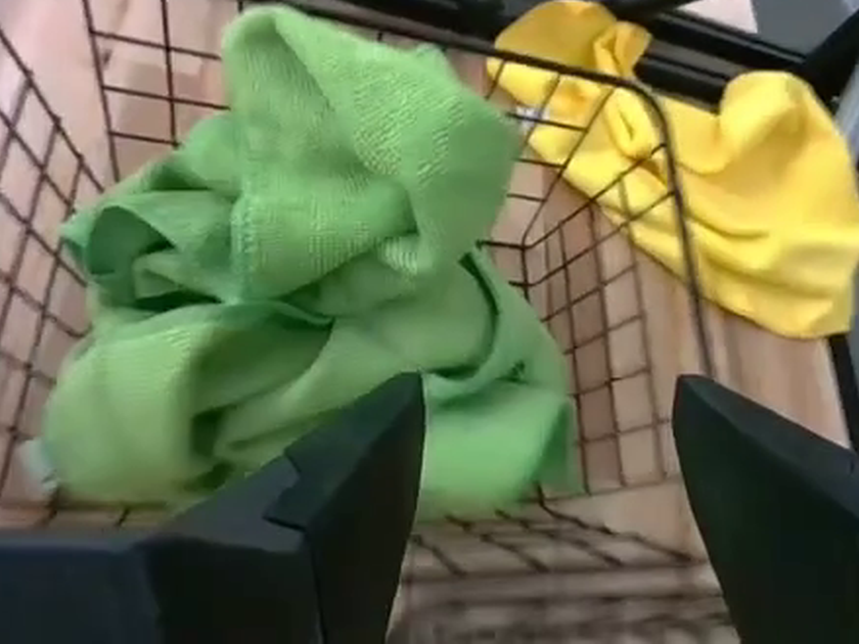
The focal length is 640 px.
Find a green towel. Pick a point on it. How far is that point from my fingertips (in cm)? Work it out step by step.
Where the fingertips would meet: pixel (558, 409), depth ~ 11.0 cm
Green towel: pixel (292, 278), depth ~ 21.8 cm
Forward = object depth - fingertip depth = 21.8 - 11.0 = 10.8 cm
Right of the fingertips ~ -8.1 cm
Down from the fingertips ~ -2.6 cm
Straight-line distance = sqrt(forward**2 + right**2 + down**2) = sqrt(10.8**2 + (-8.1)**2 + (-2.6)**2) = 13.7 cm
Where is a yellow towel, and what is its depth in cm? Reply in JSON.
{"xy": [766, 173], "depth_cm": 46.1}
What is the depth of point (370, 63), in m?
0.198
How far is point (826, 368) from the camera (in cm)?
44.8
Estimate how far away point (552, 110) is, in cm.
44.3
